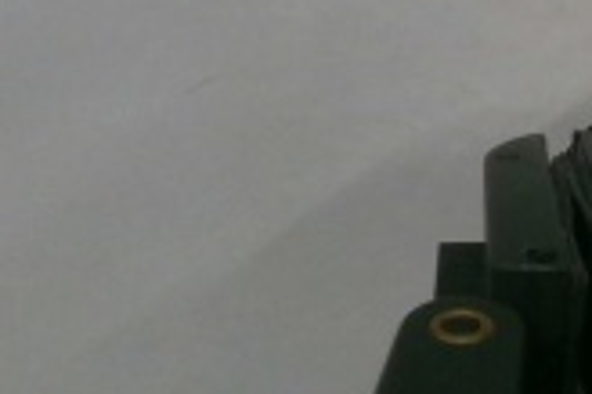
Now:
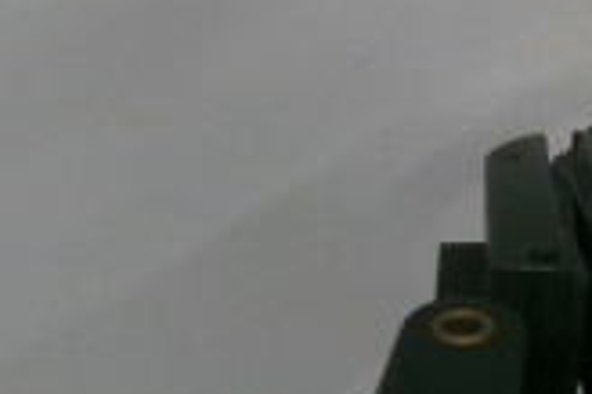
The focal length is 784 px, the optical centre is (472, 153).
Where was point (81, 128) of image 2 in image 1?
out of view
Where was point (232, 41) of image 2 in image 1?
[32, 60]
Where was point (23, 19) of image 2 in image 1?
out of view
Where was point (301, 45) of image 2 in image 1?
[115, 59]
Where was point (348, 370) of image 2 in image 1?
out of view
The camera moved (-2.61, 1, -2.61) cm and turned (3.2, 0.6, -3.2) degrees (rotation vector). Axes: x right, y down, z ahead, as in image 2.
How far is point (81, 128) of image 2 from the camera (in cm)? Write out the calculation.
Same point in image 1: out of view, so can't triangulate
Depth ≈ 14.4 cm
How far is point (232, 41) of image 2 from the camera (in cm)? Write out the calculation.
Same point in image 1: (32, 60)
Lens distortion: small
Corrected for the turn = (32, 60) rotated by (-3.2, -0.6, 3.2) degrees = (28, 79)
Disparity in x = 28 - 232 = -204 px
Pixels from centre = 28 - 472 = -444 px
Depth = (focal length × move right - pixels from centre × move ahead) / disparity = (784 × (-2.61) - (-444) × (-2.61)) / (-204) = (-2046.24 - 1158.84) / (-204) = -3205.08 / (-204) = 15.7 cm
